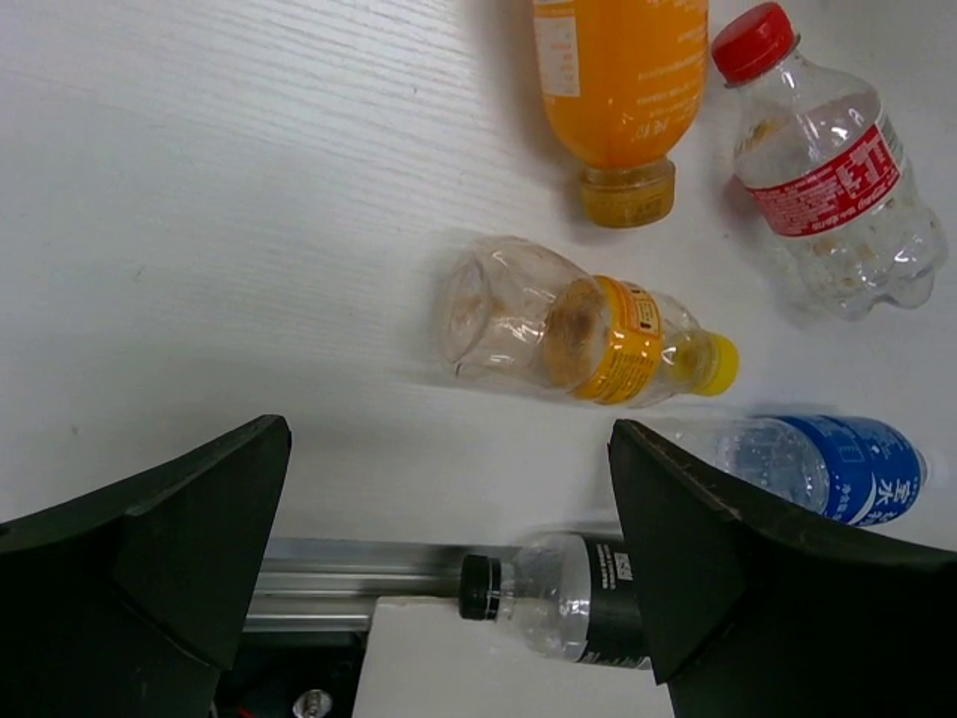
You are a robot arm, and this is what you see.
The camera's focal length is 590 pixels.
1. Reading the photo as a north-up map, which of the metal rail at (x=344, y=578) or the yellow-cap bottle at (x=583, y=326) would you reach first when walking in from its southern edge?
the metal rail
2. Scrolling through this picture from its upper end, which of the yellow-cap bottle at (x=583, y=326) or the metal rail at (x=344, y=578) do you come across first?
the yellow-cap bottle
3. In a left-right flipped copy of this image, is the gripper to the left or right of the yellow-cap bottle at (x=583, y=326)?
right
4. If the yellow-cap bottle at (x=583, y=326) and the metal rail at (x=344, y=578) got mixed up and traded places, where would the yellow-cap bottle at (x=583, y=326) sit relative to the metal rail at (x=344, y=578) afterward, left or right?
left
